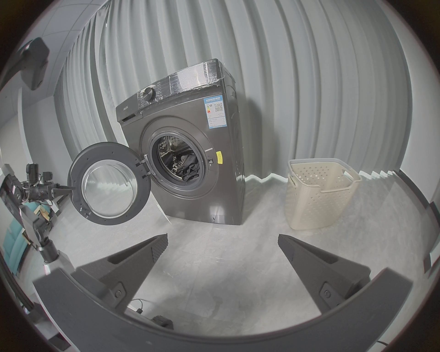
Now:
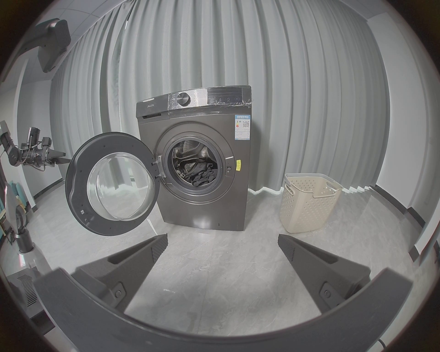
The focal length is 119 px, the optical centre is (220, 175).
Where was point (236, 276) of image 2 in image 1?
[225, 274]
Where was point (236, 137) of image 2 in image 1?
[211, 125]
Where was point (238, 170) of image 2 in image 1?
[220, 163]
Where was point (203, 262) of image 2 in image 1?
[195, 256]
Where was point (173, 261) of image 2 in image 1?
[169, 254]
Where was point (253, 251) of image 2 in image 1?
[247, 248]
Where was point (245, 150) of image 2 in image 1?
[223, 139]
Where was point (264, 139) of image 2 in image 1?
[266, 119]
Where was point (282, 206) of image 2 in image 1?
[286, 197]
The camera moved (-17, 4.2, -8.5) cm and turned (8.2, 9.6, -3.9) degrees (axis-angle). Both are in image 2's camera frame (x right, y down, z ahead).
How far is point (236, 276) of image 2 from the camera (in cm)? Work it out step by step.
Same point in image 1: (225, 274)
Lens distortion: too large to triangulate
Estimated depth ≈ 49.6 cm
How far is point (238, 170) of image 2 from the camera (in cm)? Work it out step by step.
Same point in image 1: (220, 163)
Lens distortion: small
Corrected for the turn = (220, 163) rotated by (-8.2, -9.6, 3.9) degrees = (200, 179)
Parallax in x = 200 - 238 = -38 px
Pixels from centre = 200 - 220 = -20 px
Depth = (focal length · move right - pixels from centre · move ahead) / parallax = (119 · (-17) - (-20) · (-8.5)) / (-38) = (-2023 - 170) / (-38) = -2193 / (-38) = 57.7 cm
